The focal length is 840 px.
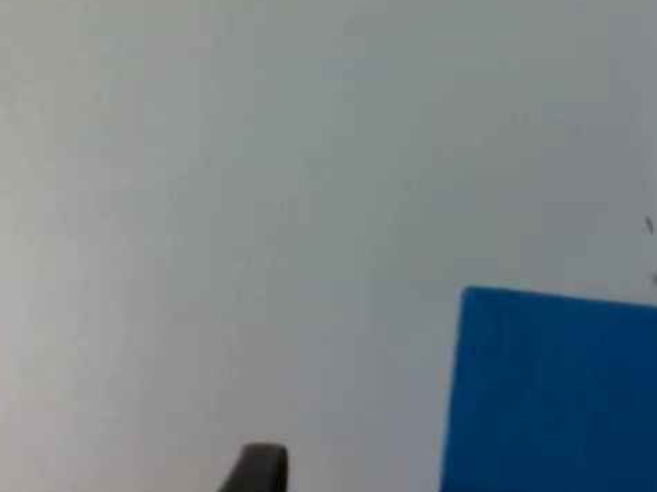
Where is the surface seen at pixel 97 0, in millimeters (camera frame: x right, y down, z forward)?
(-57, -61, 213)

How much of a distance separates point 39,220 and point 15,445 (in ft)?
0.176

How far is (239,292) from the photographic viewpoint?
0.189 m

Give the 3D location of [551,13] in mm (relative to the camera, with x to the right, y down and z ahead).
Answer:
(48, -50, 187)

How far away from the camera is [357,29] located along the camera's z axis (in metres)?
0.196

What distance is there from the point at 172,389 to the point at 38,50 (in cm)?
9.3

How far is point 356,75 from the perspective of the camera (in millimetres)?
194

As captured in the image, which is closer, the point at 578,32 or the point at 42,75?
the point at 578,32

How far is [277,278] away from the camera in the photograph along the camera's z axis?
0.617 feet

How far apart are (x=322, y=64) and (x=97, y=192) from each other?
62mm

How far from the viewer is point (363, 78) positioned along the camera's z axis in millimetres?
193

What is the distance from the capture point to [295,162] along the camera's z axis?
193 millimetres

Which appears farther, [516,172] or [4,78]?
[4,78]

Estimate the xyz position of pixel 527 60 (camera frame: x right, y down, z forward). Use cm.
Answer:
(4.3, -4.0, 18.6)

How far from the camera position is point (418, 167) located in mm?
186

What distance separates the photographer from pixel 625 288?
17.1 centimetres

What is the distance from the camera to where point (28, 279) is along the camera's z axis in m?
0.202

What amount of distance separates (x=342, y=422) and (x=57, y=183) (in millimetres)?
91

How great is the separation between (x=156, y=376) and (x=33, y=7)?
10.1cm

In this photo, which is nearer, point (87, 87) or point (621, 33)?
point (621, 33)

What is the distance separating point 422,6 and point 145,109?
0.227 feet
